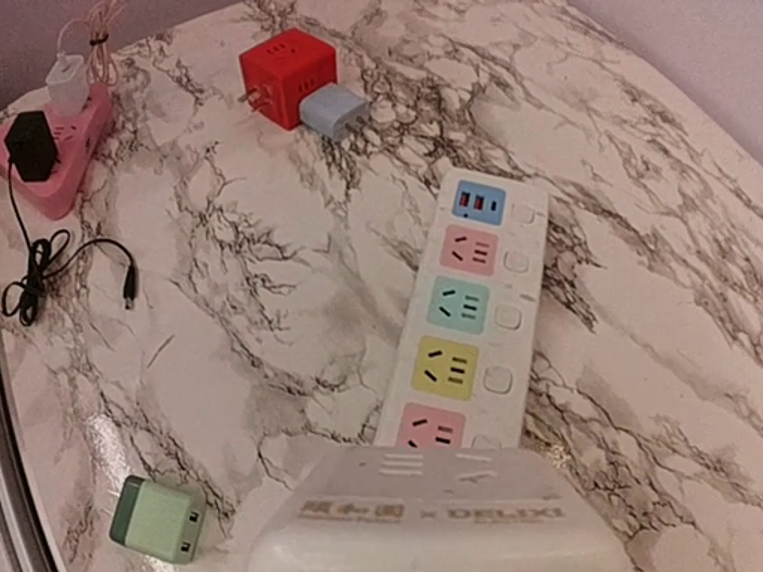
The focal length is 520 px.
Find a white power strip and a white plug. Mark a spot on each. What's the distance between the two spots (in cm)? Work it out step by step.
White power strip: at (463, 365), depth ≈ 29.3 cm
White plug: at (69, 88), depth ≈ 34.0 cm
Difference across the image ≈ 40.6 cm
Depth difference = 34.0 - 29.3 = 4.7 cm
Total distance = √(difference across the image² + depth difference²) = √(40.6² + 4.7²) = 40.9 cm
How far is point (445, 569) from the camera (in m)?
0.07
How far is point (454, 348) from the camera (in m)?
0.30
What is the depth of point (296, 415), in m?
0.30
